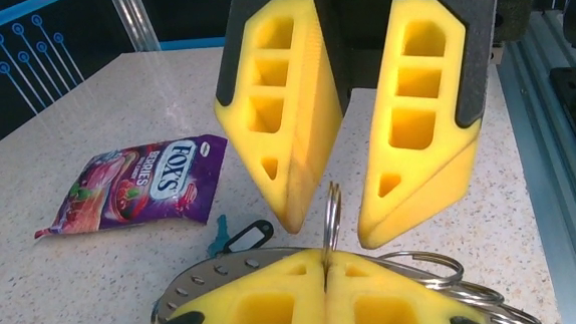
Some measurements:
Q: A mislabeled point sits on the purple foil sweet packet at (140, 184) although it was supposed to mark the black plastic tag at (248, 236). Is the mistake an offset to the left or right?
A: left
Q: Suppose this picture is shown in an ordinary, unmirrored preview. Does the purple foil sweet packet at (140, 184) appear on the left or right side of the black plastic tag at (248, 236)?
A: left
